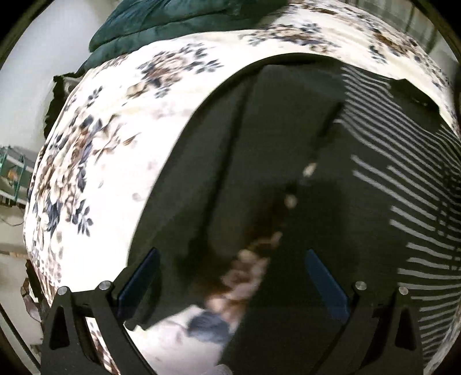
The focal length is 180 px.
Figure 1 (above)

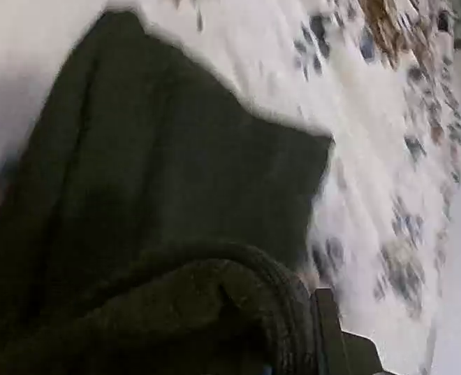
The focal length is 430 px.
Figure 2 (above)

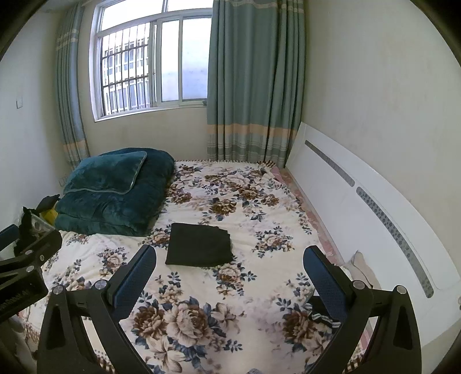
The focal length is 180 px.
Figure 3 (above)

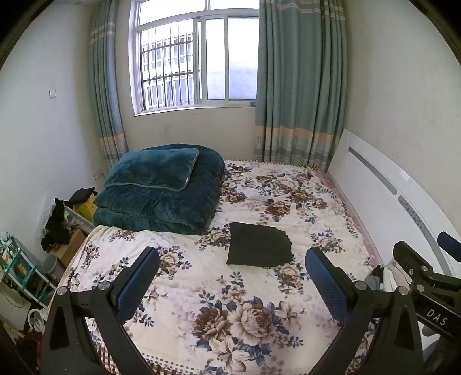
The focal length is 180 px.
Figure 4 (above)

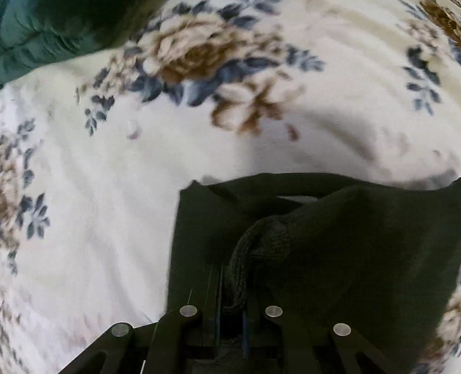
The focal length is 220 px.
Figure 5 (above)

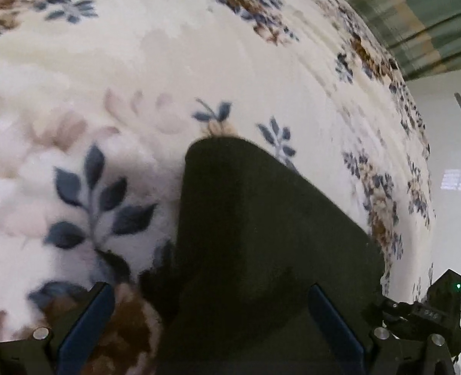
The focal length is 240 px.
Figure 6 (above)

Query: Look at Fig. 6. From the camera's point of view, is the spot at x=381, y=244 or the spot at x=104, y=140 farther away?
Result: spot at x=381, y=244
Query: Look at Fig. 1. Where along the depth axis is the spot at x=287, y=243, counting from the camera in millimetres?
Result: 168
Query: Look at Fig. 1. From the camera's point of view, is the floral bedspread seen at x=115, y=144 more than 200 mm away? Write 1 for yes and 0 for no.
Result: 1
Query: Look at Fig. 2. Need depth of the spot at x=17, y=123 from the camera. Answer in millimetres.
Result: 181
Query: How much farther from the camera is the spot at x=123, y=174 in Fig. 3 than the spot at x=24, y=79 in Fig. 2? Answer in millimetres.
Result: 809
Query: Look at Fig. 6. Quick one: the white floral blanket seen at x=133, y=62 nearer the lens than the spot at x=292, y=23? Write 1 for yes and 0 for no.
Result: 1
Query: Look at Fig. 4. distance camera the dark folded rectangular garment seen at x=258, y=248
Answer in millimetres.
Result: 869
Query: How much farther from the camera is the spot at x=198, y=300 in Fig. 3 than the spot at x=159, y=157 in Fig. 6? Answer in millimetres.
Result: 478
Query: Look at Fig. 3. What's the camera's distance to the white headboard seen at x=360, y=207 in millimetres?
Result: 780
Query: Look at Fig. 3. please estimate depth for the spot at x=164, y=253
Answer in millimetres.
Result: 808
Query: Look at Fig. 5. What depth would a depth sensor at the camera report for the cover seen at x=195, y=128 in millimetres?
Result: 138
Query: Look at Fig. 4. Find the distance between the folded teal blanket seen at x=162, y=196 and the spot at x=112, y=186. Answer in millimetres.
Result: 435
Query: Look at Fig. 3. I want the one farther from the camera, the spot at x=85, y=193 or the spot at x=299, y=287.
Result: spot at x=85, y=193
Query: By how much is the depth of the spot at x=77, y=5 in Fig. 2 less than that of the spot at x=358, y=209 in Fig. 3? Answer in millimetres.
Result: 585
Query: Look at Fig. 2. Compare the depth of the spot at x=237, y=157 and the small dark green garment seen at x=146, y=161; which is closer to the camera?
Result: small dark green garment seen at x=146, y=161
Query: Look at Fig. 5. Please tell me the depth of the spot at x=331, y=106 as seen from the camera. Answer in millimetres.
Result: 125
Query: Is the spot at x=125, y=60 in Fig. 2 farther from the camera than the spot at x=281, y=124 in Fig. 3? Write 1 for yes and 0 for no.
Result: 0
